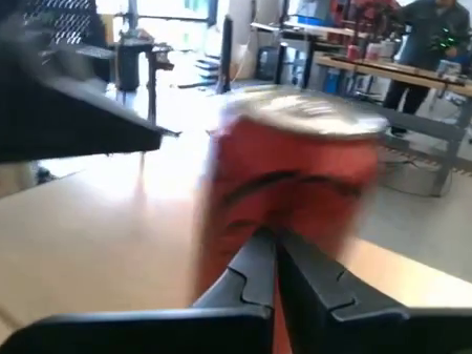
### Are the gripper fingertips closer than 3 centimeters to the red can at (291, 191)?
Yes.

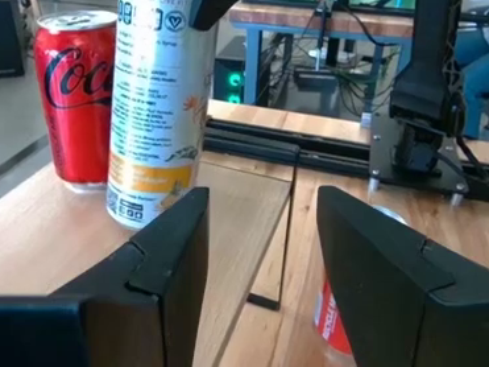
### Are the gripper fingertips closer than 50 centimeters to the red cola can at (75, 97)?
Yes.

